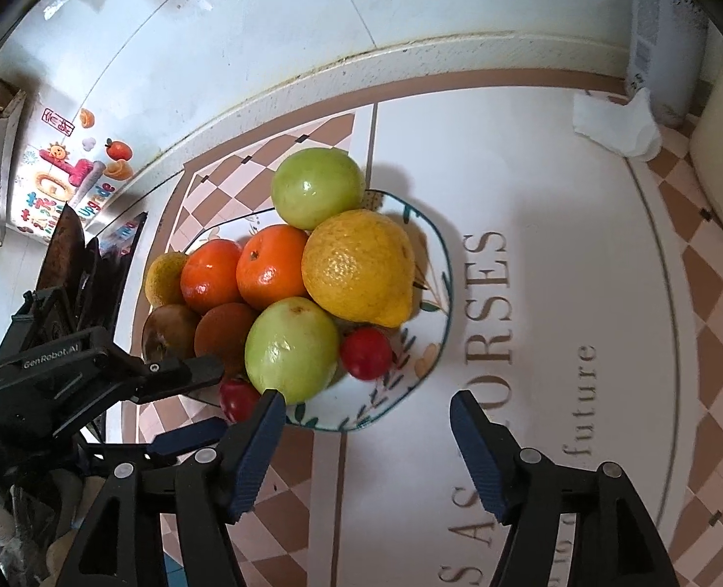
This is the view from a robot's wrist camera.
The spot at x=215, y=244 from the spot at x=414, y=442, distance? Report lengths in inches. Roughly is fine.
8 in
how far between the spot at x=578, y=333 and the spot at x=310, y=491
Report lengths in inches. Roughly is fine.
8 in
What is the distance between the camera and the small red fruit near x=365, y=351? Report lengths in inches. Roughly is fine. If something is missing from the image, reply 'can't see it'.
6 in
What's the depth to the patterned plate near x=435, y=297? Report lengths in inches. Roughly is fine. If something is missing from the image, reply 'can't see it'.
6 in
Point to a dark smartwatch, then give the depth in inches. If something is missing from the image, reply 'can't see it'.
can't see it
